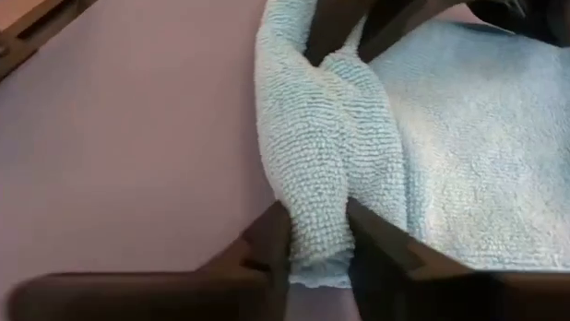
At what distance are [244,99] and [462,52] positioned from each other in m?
0.129

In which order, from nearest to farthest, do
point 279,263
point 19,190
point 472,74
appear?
point 279,263 < point 19,190 < point 472,74

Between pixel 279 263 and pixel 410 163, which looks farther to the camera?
pixel 410 163

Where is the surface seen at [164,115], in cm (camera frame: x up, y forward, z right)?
(2.0, 13.6, -5.5)

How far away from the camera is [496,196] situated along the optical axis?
0.146 metres

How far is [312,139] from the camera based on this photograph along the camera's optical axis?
10.9 centimetres

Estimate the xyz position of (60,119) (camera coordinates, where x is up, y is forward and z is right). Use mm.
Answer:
(17, 125, -95)

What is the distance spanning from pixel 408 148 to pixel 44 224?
153 mm

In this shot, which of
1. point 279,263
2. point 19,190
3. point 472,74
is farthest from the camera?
point 472,74

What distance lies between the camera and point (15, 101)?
0.407ft

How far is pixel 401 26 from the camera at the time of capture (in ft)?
0.425

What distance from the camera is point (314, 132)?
111 millimetres

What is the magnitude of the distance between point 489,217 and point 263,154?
4.43 inches

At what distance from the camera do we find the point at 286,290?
0.090 metres

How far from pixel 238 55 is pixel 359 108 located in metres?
0.076

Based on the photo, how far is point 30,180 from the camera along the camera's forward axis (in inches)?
4.40

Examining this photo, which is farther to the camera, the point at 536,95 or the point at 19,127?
the point at 536,95

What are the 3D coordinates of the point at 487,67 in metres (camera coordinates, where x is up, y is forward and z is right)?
(0.055, 0.174, 0.119)

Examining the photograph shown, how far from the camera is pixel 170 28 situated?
16.1cm

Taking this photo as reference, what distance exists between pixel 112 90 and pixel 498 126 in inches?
7.86

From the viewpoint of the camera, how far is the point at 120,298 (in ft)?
0.112

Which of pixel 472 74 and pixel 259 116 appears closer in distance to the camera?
pixel 259 116

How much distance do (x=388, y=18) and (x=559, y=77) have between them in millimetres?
126
